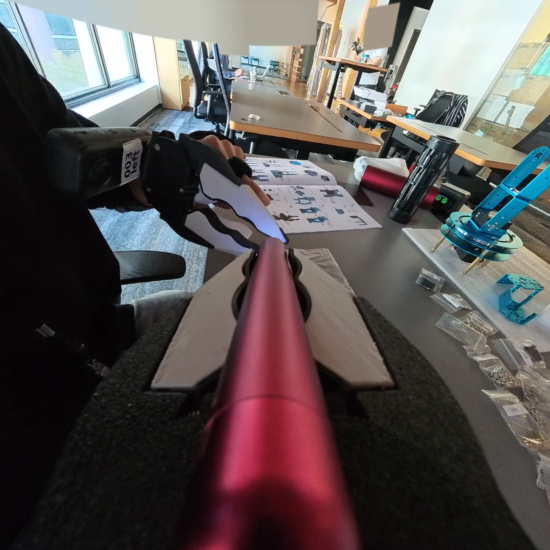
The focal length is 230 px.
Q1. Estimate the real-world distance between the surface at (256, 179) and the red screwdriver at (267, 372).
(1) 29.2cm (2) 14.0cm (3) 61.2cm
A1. (3) 61.2cm

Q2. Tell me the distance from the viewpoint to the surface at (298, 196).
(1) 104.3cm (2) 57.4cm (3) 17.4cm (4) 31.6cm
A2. (2) 57.4cm

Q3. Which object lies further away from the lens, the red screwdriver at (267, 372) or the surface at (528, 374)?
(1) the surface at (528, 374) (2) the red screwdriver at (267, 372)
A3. (1) the surface at (528, 374)

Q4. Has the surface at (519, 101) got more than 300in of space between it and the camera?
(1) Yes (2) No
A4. (2) No

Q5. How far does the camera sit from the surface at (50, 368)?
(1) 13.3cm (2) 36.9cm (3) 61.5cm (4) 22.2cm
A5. (4) 22.2cm

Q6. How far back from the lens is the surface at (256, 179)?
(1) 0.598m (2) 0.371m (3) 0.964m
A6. (1) 0.598m

